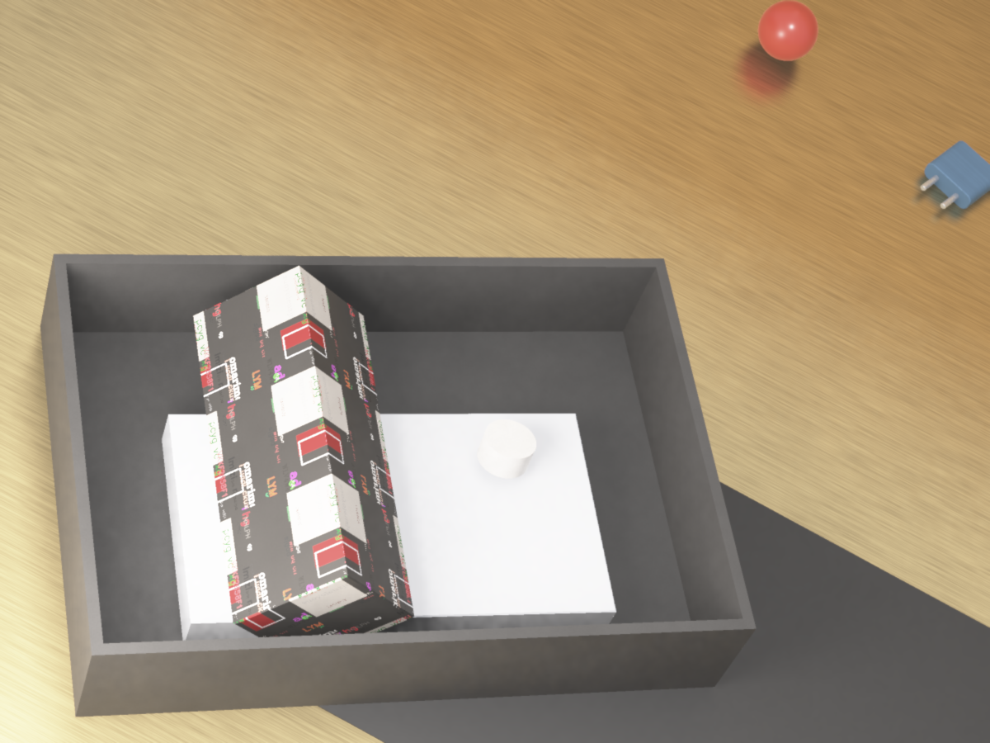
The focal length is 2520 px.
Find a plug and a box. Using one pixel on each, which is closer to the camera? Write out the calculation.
Plug: at (959, 175), depth ≈ 176.8 cm
Box: at (300, 463), depth ≈ 140.5 cm
Depths: 140.5 < 176.8
Closer: box
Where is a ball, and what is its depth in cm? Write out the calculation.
Pixel: (788, 30)
Edge pixels: (758, 30), (817, 30)
Apparent size = 817 - 758 = 59 px
True size ≈ 4.2 cm
Distance from the camera = focal length · true size / apparent size = 2520 · 4.2 / 59 = 179.4 cm
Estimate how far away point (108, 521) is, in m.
1.458
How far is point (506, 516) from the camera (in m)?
1.494
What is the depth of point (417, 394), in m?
1.562
